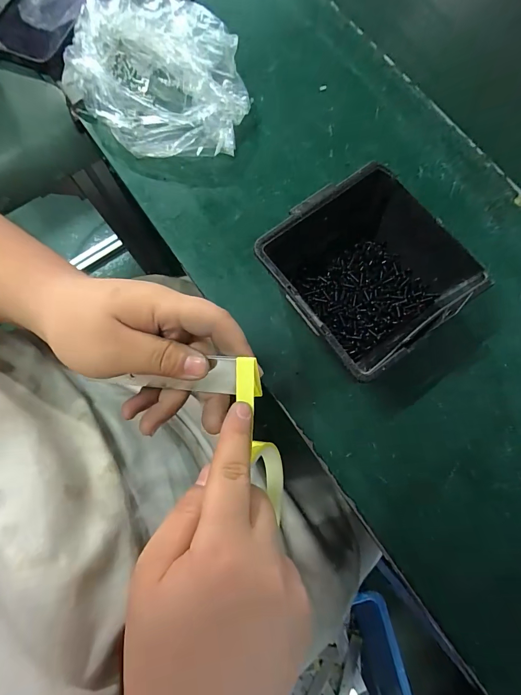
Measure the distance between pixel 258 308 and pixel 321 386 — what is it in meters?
0.083

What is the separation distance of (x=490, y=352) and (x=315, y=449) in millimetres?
163

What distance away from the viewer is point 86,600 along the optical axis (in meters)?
0.183

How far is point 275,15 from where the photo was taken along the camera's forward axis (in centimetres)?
36.8

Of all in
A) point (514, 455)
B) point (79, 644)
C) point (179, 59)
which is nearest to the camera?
point (79, 644)

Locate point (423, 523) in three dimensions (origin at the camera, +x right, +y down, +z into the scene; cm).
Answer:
(11.9, 12.9, 25.5)

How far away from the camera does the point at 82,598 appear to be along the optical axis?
18.2 centimetres

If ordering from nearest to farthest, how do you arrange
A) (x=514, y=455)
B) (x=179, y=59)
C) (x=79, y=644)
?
(x=79, y=644) < (x=514, y=455) < (x=179, y=59)

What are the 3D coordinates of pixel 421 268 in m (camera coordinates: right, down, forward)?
(0.129, -0.063, 0.278)

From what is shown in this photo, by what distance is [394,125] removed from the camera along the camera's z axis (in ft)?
1.079

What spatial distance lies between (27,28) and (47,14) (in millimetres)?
40

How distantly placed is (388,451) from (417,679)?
3.267 feet

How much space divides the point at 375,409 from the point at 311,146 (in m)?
0.243

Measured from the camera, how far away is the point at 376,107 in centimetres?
33.6

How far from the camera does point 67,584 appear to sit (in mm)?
179

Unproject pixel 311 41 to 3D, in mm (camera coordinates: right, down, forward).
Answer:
(52, -312, 355)

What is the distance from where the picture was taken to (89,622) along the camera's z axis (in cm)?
18.1

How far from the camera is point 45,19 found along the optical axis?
445 millimetres

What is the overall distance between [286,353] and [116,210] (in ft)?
1.043

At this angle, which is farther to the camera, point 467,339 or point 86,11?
point 86,11

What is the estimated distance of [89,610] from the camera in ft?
0.600

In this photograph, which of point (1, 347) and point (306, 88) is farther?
point (306, 88)

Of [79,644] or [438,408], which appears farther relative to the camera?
[438,408]
